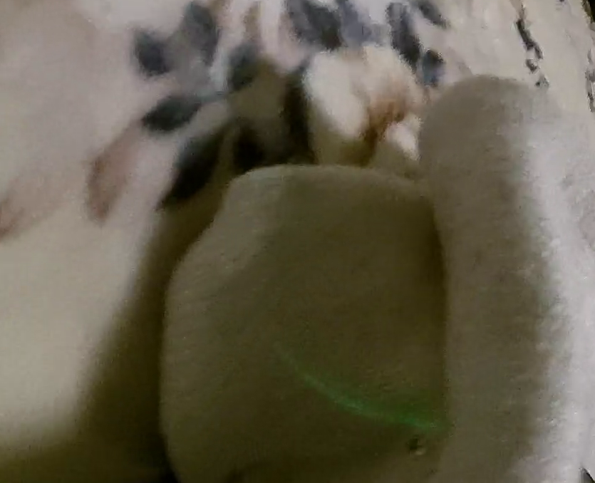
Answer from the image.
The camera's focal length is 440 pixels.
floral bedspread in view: Yes
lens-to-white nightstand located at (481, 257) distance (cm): No white nightstand visible
